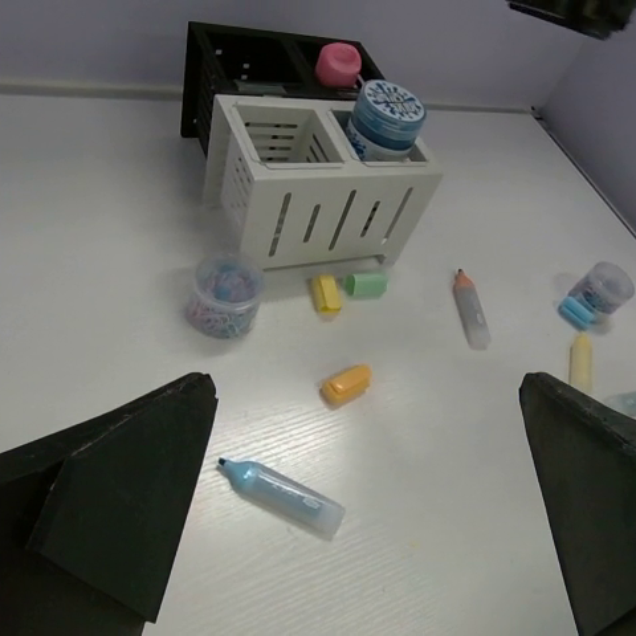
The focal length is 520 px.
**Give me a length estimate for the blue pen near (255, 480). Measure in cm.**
10.1 centimetres

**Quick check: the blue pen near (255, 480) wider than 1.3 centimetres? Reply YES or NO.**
YES

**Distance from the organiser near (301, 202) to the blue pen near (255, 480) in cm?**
22.6 centimetres

